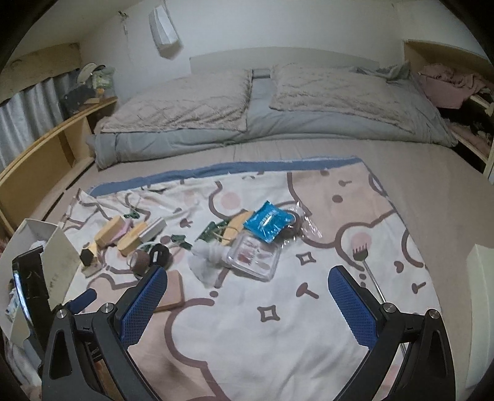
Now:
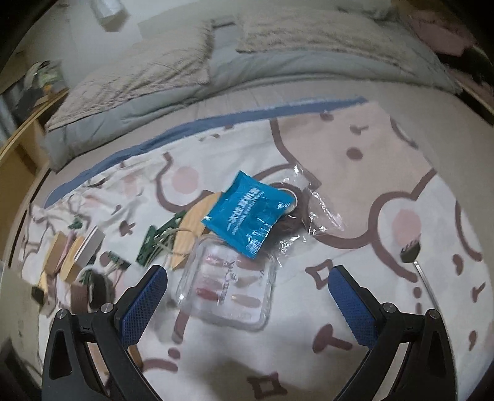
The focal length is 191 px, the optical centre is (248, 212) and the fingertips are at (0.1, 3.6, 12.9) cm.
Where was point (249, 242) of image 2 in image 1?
[268, 235]
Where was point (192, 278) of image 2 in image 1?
[235, 250]
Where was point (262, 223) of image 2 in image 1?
[276, 227]
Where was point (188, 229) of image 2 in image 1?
[233, 227]
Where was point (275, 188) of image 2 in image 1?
[285, 212]
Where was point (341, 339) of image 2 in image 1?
[312, 291]
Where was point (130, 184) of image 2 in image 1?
[189, 196]
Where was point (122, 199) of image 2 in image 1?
[182, 205]
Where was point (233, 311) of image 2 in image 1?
[255, 269]
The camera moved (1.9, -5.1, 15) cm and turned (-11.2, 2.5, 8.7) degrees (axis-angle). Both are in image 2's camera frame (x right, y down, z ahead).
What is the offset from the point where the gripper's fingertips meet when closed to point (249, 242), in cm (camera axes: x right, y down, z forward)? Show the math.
Match in image 1: (268, 235)
Lens distortion: small
With the camera's turn undone = (268, 235) rotated by (11.2, -2.5, -8.7) degrees = (260, 195)
Disparity in y = 195 - 242 = -47 px
Pixels from centre = 195 - 212 = -17 px
Depth = (focal length * move down - pixels from centre * move ahead) / disparity = (191 * (-5.1) - (-17) * 15) / (-47) = (-974.1 - (-255)) / (-47) = -719.1 / (-47) = 15.3 cm
Right of the camera = (x - centre x) * depth / focal length = (249 - 248) * 15.3 / 191 = 0.1 cm
Down from the camera = (y - centre y) * depth / focal length = (242 - 212) * 15.3 / 191 = 2.4 cm
Offset = (right, down, depth) - fingertips = (0.1, 2.4, 15.3) - (0.1, 3.6, 12.9) = (0.0, -1.2, 2.4) cm
Between the fingers? no
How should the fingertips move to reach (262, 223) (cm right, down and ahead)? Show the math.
Match in image 1: (276, 227)
Lens distortion: small
With the camera's turn undone = (276, 227) rotated by (11.2, -2.5, -8.7) degrees = (267, 186)
Disparity in y = 186 - 223 = -37 px
Pixels from centre = 186 - 212 = -26 px
Depth = (focal length * move down - pixels from centre * move ahead) / disparity = (191 * (-5.1) - (-26) * 15) / (-37) = (-974.1 - (-390)) / (-37) = -584.1 / (-37) = 15.8 cm
Right of the camera = (x - centre x) * depth / focal length = (262 - 248) * 15.8 / 191 = 1.2 cm
Down from the camera = (y - centre y) * depth / focal length = (223 - 212) * 15.8 / 191 = 0.9 cm
Offset = (right, down, depth) - fingertips = (1.2, 0.9, 15.8) - (0.1, 3.6, 12.9) = (1.1, -2.7, 2.9) cm
Between the fingers? no
